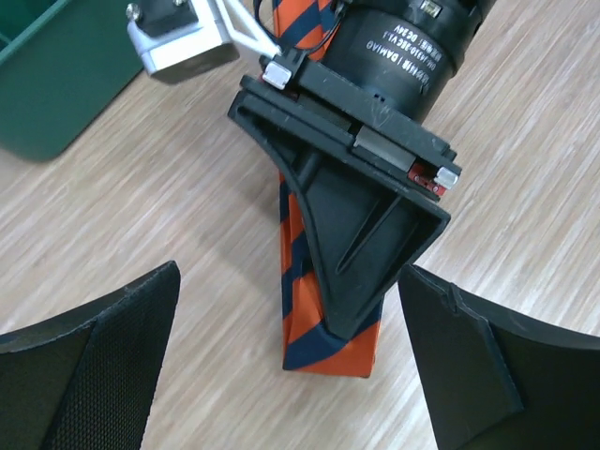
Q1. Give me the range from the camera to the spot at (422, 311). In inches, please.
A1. 5.0 in

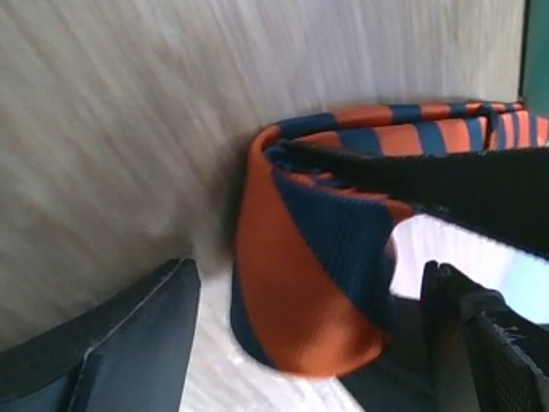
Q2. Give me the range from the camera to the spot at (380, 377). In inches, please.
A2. 5.8 in

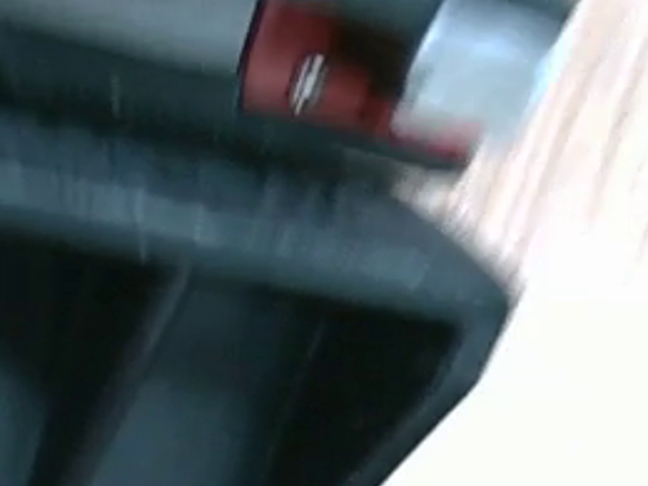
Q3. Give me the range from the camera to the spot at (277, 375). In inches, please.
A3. 3.3 in

